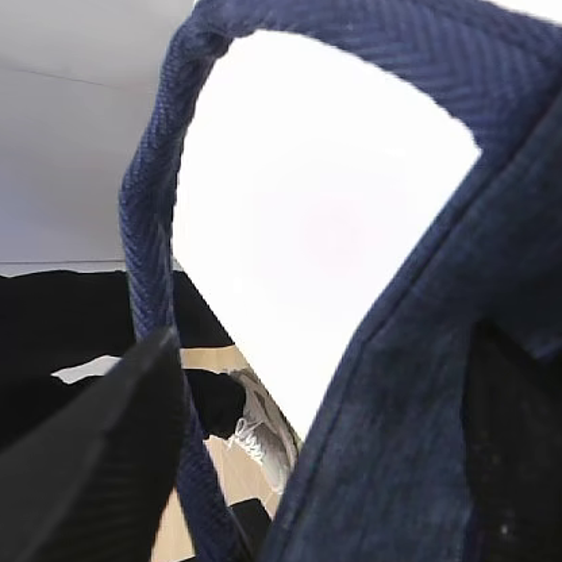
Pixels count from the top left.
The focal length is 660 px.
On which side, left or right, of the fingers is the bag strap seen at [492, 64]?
Right.
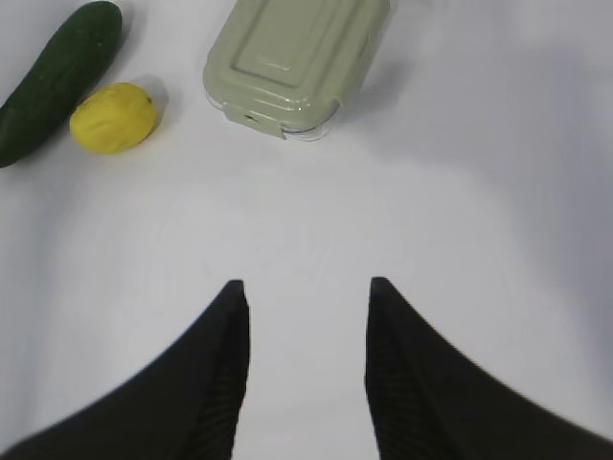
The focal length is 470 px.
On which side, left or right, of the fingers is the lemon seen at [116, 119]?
Left.
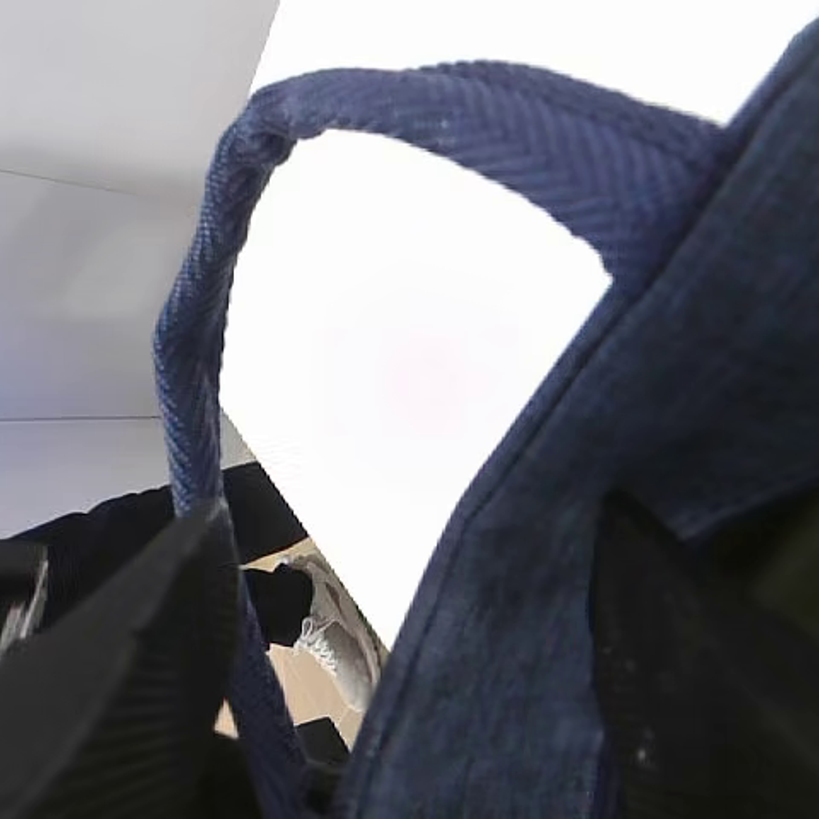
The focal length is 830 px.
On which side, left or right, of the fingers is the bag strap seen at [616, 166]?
Right.
